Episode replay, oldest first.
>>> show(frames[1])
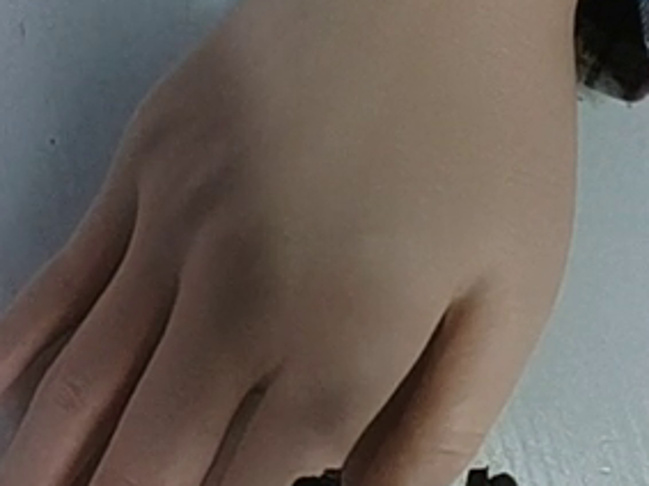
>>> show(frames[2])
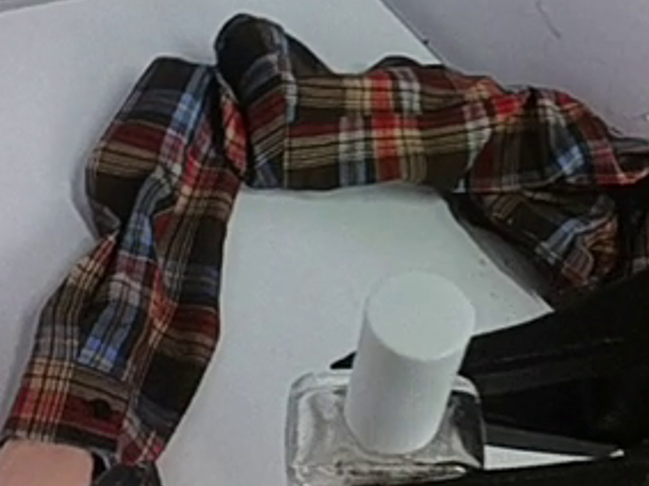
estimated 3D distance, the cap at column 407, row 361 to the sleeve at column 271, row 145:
493 mm
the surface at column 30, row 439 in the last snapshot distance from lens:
409 mm
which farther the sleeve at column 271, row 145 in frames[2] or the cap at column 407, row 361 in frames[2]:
The sleeve
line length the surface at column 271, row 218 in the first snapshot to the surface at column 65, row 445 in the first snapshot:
60 mm
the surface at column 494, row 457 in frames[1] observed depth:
155 mm
